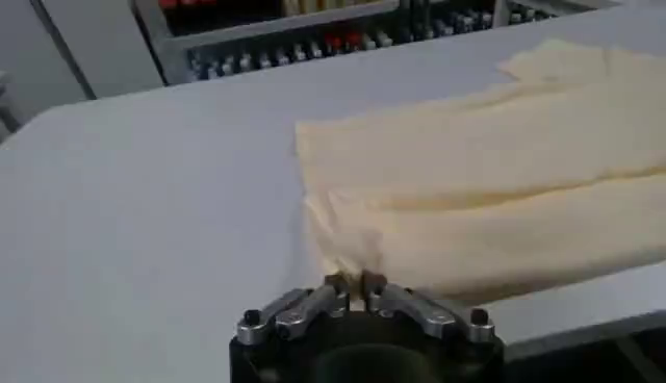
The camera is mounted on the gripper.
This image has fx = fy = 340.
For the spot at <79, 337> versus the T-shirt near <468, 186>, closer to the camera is the spot at <79, 337>.
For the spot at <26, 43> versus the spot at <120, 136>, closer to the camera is the spot at <120, 136>.
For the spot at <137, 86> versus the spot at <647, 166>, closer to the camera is the spot at <647, 166>.
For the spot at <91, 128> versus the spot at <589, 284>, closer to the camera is the spot at <589, 284>.
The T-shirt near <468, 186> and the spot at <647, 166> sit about 7 inches from each other.
